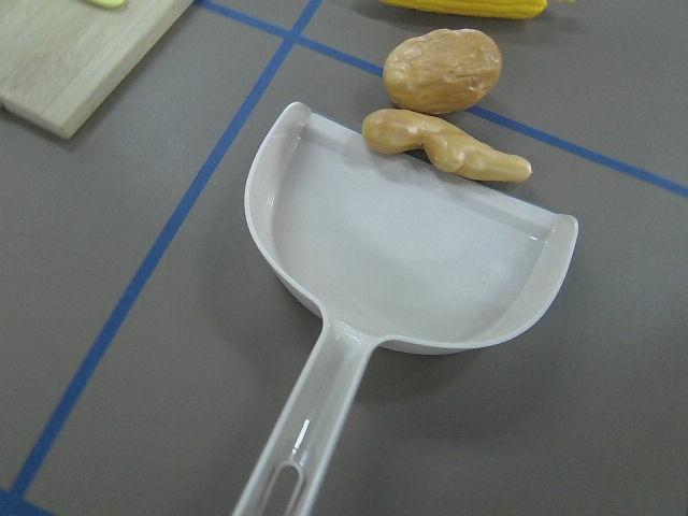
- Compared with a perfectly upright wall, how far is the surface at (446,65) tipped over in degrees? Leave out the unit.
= 70
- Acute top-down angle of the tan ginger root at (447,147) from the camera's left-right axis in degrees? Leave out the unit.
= 19
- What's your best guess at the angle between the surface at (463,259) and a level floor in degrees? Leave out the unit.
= 0
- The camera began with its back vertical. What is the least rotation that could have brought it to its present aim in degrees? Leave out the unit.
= 68
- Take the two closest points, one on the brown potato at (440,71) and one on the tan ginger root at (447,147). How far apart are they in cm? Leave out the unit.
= 1
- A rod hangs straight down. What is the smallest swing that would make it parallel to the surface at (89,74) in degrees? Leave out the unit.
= 89
